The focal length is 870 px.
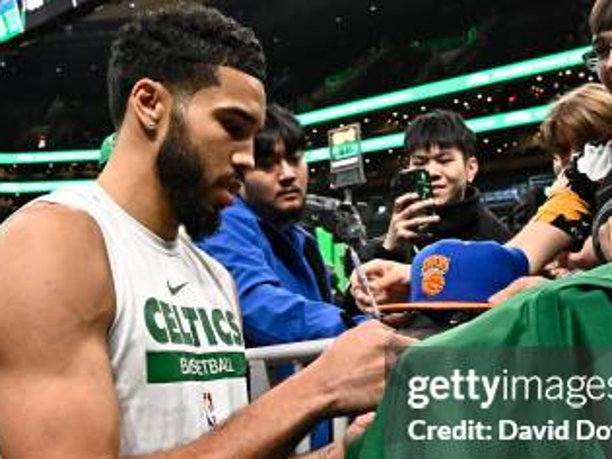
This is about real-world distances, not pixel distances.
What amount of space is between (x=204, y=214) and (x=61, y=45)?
24105 mm

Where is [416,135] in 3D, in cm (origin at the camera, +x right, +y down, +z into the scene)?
(38, -33, 305)

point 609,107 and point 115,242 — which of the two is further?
point 609,107

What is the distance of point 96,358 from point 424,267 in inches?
29.2

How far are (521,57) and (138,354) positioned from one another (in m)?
16.7

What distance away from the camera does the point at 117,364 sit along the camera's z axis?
1337 mm

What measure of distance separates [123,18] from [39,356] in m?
22.1

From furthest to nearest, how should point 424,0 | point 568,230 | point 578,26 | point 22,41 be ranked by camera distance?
1. point 424,0
2. point 578,26
3. point 22,41
4. point 568,230

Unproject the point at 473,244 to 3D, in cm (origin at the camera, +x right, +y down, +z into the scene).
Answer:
(33, 3, 174)

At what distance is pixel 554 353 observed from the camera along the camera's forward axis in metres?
0.90

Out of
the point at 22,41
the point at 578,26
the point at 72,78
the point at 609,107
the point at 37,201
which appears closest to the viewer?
the point at 37,201

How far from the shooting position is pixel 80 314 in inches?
49.3

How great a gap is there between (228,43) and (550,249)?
34.4 inches

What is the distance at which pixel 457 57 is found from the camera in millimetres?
18438

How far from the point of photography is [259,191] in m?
2.56

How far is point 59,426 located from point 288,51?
821 inches

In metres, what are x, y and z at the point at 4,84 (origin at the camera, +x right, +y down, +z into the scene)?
(-9.01, -4.32, 25.92)

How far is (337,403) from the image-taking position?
1047 millimetres

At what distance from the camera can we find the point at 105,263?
1344 mm

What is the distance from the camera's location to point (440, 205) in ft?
9.54

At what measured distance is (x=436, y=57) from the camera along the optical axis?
19.1 meters

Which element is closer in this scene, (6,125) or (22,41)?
(22,41)

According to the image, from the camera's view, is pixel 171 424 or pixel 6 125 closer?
pixel 171 424
